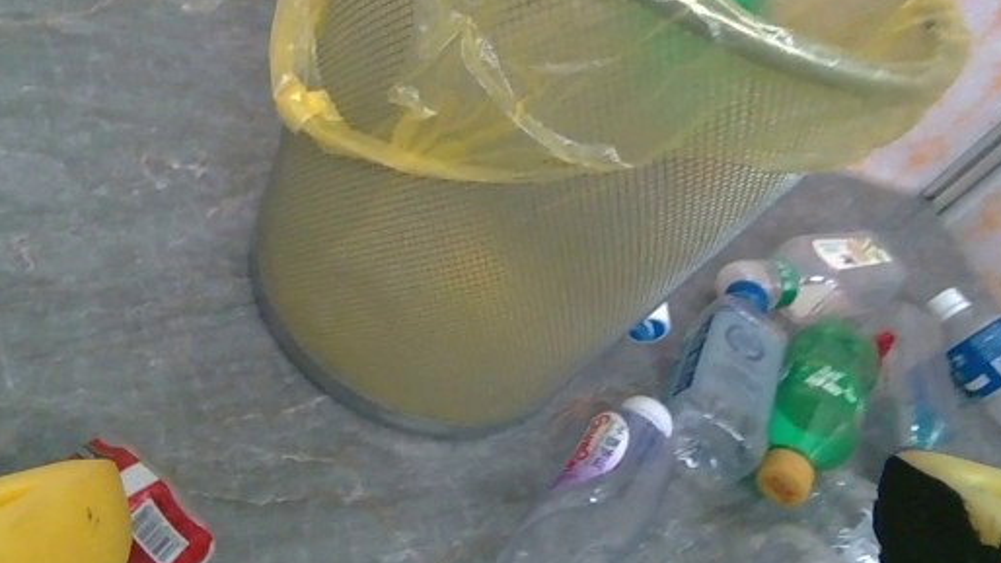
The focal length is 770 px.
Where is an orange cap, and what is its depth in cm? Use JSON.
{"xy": [783, 478], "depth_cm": 45.2}
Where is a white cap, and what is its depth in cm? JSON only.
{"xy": [945, 306], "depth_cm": 67.4}
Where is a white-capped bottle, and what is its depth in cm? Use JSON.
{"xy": [996, 361], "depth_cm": 63.1}
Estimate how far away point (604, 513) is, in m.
0.363
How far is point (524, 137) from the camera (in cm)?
24.4
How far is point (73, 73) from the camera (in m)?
0.473
